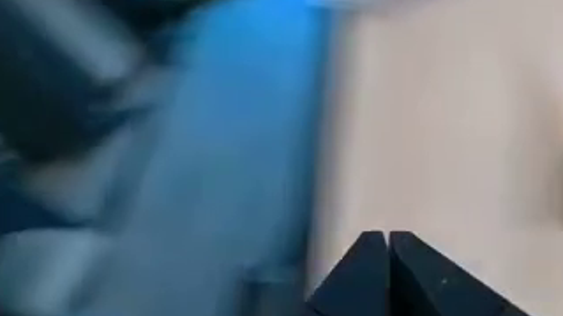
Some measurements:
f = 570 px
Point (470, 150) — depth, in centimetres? 27.9cm
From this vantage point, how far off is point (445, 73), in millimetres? 325mm
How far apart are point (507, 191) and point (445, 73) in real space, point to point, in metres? 0.098m
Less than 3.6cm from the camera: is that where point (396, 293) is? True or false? False
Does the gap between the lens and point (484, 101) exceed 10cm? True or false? True
